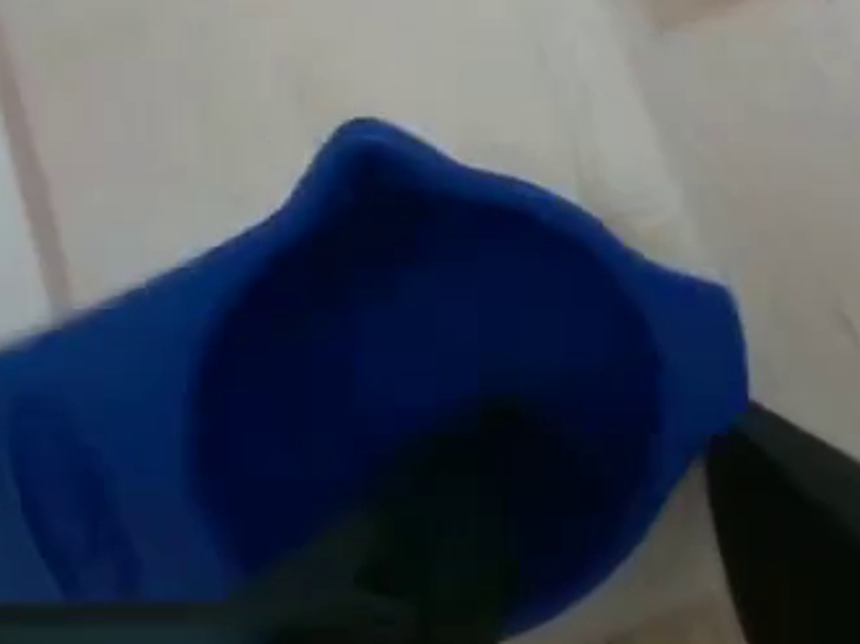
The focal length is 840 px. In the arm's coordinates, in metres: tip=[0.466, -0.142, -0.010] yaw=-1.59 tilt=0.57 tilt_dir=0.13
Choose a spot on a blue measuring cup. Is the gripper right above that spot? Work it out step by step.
Blue measuring cup: pixel (442, 383)
Going straight down, the gripper lands at: (604, 433)
Gap right in the picture ≈ -0.018 m
Gap up in the picture ≈ 0.005 m
Picture right, in the arm's axes = (cos(yaw), sin(yaw)) = (cos(-1.59), sin(-1.59)) = (-0.019, -1.000)
Picture up, in the arm's axes = (-sin(yaw), cos(yaw)) = (1.000, -0.019)
Move = gap right · picture right + gap up · picture up = -0.018 · (-0.019, -1.000) + 0.005 · (1.000, -0.019) = (0.005, 0.018) m
Target = tip + move = (0.466, -0.142) + (0.005, 0.018) = (0.471, -0.124) m
Distance to move = √(0.005² + 0.018²) = 0.019 m
Lined up (within 0.02 m)? 0.019 < 0.02, so yes
